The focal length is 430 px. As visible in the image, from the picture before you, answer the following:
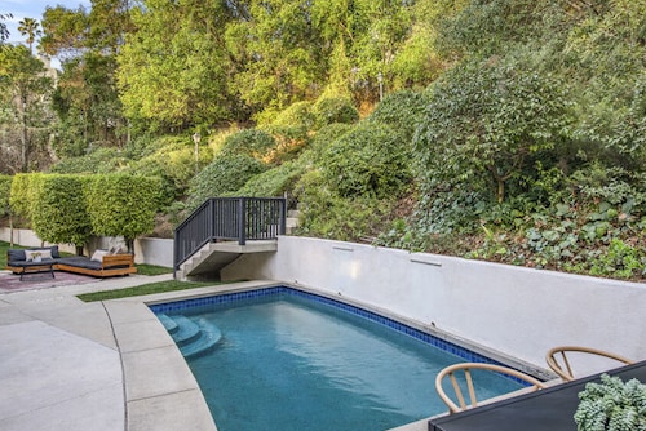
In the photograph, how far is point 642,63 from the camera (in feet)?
18.7

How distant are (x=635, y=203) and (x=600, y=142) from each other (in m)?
0.83

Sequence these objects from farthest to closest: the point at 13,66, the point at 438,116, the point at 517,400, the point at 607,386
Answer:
the point at 13,66 > the point at 438,116 > the point at 517,400 > the point at 607,386

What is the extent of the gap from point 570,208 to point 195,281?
21.7 feet

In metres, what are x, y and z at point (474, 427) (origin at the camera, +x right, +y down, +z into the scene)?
(0.53, 0.74, 1.47)

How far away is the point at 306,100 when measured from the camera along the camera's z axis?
52.5ft

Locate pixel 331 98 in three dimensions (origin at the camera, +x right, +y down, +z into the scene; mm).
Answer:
(259, -3494, 12959)

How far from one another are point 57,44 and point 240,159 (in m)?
14.6

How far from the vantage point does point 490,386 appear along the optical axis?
13.0ft

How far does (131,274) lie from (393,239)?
6.27m

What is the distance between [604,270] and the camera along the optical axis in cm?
373

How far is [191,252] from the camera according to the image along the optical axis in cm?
861

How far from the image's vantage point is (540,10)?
7.37 metres

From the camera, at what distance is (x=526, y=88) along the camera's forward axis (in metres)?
4.79

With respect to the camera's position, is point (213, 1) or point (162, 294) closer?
point (162, 294)

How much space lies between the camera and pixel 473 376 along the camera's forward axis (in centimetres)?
421

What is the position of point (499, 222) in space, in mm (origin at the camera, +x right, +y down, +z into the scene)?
(2167, 87, 5227)

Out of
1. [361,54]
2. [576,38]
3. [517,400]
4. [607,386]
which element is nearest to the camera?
[607,386]

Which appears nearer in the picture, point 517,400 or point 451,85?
point 517,400

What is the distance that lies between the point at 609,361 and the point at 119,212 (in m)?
9.74

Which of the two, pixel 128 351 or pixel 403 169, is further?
pixel 403 169

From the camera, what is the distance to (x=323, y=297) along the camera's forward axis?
7.20 m

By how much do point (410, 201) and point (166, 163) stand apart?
30.4 feet
